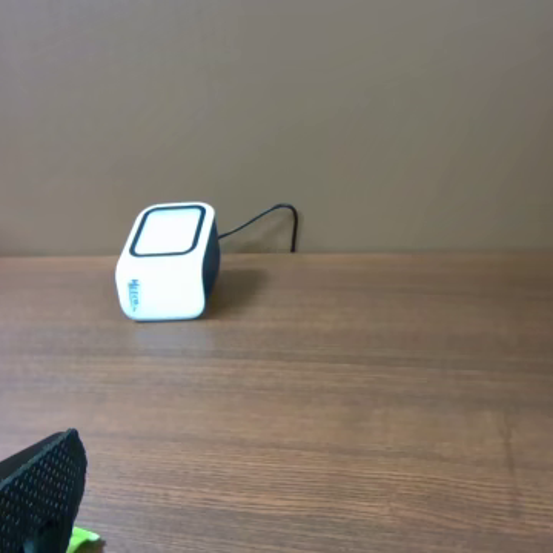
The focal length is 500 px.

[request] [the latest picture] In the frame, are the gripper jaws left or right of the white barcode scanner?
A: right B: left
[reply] A
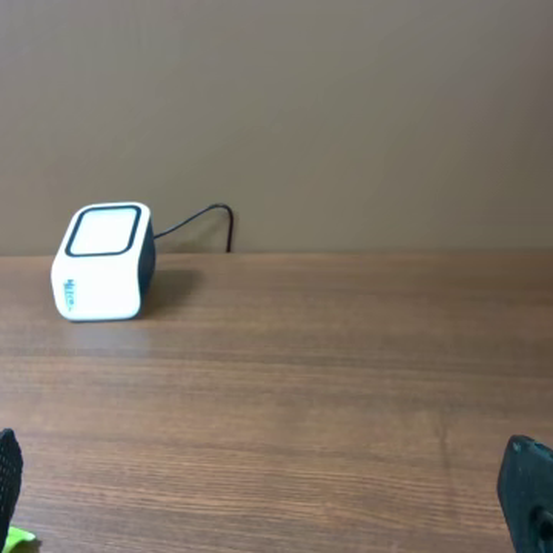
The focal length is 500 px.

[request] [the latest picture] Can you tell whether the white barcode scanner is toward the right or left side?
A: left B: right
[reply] A
